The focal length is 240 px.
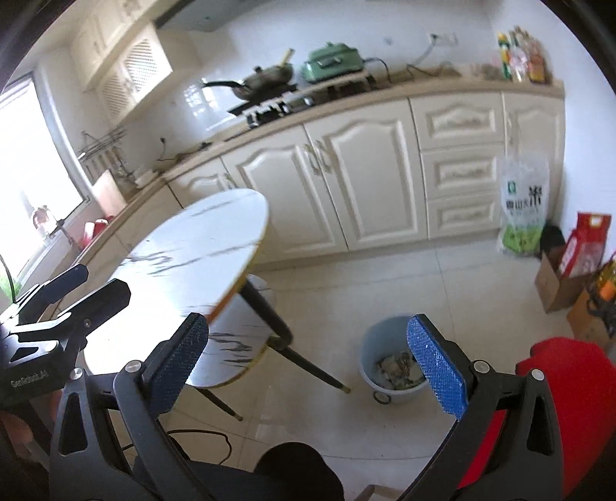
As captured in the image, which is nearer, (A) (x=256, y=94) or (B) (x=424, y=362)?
(B) (x=424, y=362)

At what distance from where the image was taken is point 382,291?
1.006m

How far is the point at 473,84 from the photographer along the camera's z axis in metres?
0.518

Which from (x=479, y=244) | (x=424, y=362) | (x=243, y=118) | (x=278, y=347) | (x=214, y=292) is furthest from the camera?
(x=243, y=118)

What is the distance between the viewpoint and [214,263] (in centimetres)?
34.9

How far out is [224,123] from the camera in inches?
51.89

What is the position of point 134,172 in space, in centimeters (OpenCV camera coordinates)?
(-112.3, -49.4, 121.0)

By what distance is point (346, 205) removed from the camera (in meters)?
0.990

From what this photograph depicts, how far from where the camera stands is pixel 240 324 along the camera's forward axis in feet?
1.788

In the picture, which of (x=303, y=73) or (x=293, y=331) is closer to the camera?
(x=303, y=73)

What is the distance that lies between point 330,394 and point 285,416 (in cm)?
19.1

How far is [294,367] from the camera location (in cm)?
87.7

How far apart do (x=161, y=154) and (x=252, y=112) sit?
1.096m

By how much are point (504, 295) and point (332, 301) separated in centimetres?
79.6

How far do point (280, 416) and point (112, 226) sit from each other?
3.366ft

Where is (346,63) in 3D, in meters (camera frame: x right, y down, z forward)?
(0.145, -0.669, 0.662)

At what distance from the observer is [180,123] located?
1.337 m

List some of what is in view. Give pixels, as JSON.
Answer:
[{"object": "red chair seat", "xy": [566, 385]}]
